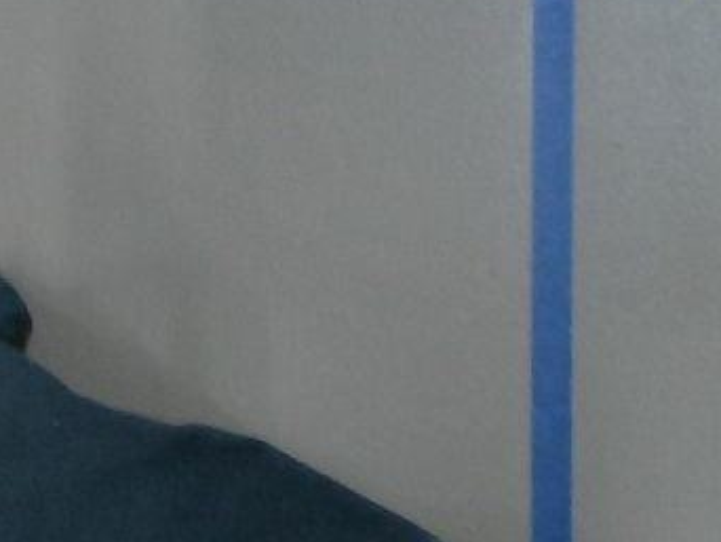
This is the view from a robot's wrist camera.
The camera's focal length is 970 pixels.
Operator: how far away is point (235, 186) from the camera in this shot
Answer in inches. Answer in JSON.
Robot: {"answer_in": 10.3}
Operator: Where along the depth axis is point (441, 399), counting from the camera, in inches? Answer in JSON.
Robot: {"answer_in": 9.7}
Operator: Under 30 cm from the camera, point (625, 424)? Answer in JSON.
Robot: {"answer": true}
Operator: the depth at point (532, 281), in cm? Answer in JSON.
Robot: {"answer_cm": 24.6}
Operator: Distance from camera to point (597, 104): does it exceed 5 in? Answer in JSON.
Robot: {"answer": true}
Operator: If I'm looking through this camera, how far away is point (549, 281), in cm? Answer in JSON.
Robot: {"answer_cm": 24.6}
